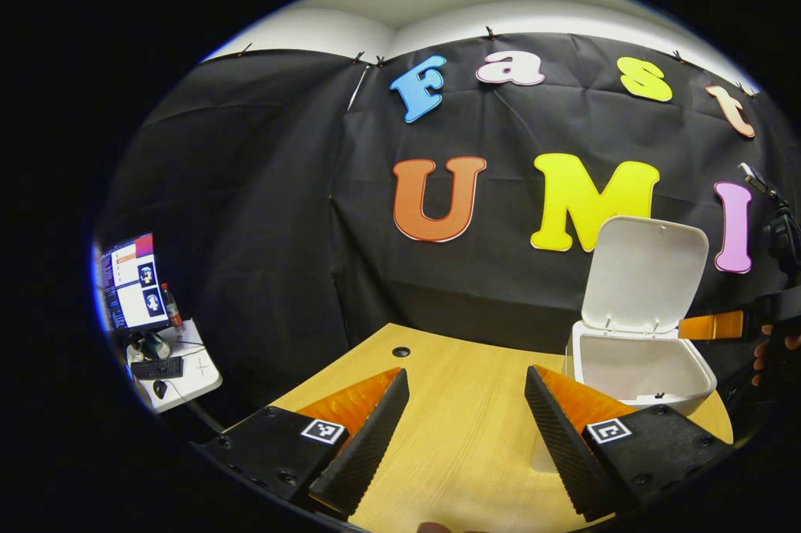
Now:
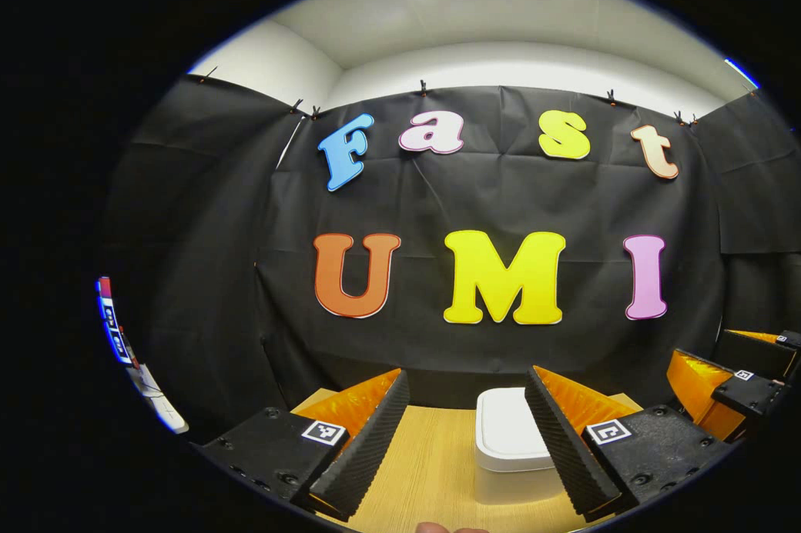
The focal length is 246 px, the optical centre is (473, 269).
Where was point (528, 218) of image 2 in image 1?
[620, 148]
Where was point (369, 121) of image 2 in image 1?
[441, 61]
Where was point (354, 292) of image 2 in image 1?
[436, 215]
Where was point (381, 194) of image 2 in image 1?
[463, 121]
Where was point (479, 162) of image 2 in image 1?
[564, 93]
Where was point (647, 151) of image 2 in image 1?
[724, 108]
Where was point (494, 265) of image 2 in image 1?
[587, 190]
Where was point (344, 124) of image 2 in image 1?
[415, 65]
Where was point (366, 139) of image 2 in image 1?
[440, 76]
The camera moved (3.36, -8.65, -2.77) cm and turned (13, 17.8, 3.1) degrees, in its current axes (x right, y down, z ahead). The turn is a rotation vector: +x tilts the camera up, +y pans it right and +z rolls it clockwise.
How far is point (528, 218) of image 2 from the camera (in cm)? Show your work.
In image 1: (620, 148)
Lens distortion: too large to triangulate
Depth by eye ≈ 71.2 cm
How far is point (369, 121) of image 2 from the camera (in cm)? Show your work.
In image 1: (441, 61)
Lens distortion: too large to triangulate
Depth by eye ≈ 72.8 cm
